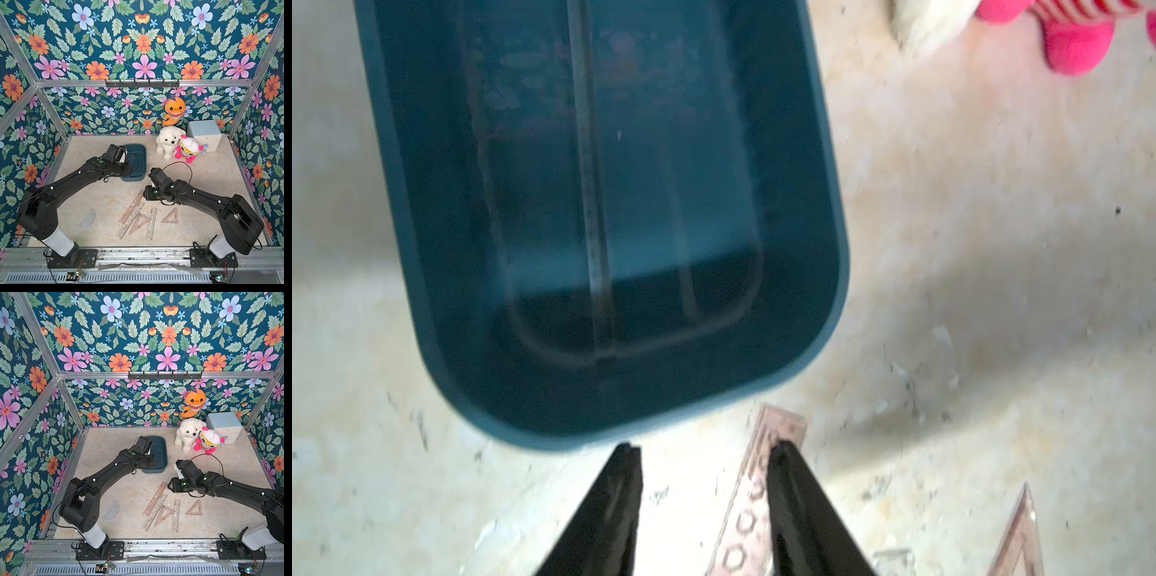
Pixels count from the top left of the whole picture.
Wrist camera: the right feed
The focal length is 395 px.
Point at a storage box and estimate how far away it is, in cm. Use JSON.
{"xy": [813, 139], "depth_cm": 17.2}
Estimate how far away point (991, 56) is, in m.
0.294
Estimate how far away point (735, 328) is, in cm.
21.2
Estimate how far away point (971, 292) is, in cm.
27.7
